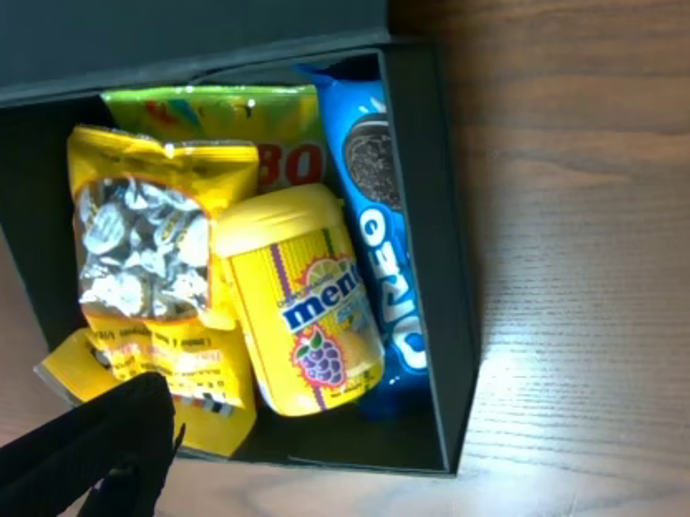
As seen in the photo, from the gripper the box at (97,4) is off to the left.
Decreasing the gripper's distance from the yellow packet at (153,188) requires a lateral move to the left.
In image terms, the vertical direction the box at (97,4) must move to reach the yellow packet is down.
